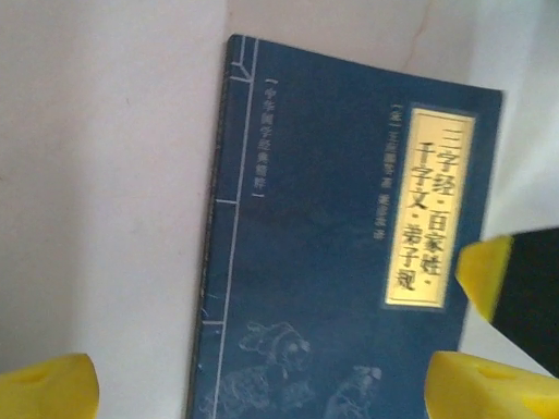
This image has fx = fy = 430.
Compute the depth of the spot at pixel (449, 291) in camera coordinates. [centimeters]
roughly 21.0 cm

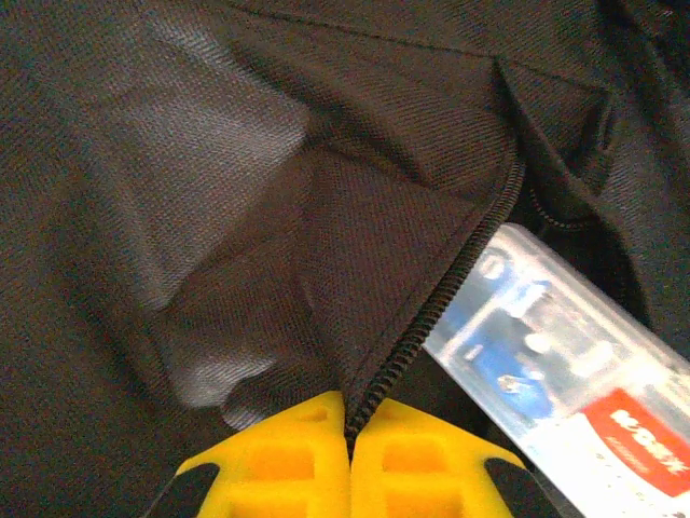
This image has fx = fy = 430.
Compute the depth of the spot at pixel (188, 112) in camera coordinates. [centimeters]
roughly 10.8 cm

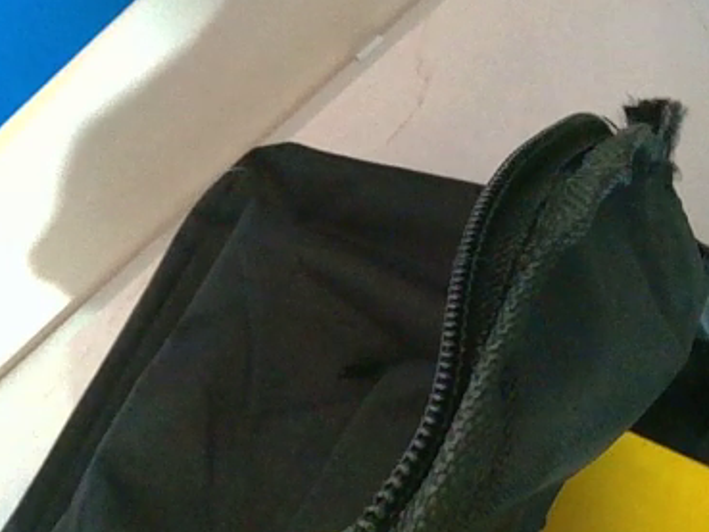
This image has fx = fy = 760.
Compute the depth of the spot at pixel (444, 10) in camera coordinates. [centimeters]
roughly 53.8 cm

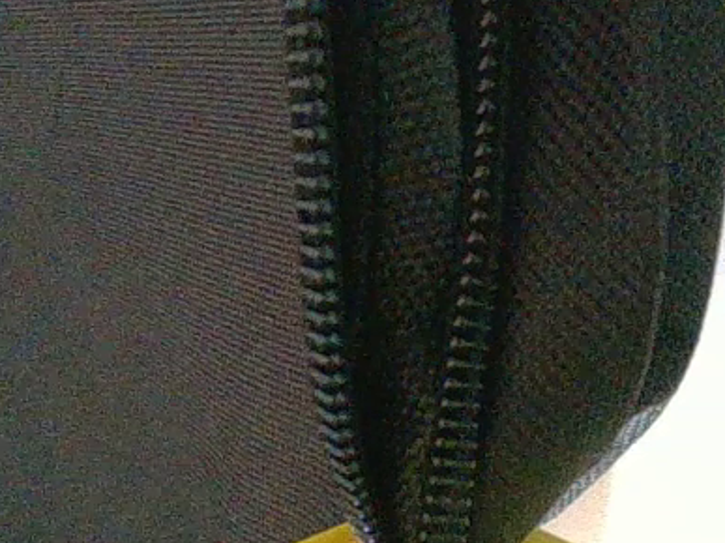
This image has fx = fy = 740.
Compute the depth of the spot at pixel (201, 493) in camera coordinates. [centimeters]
roughly 17.0 cm

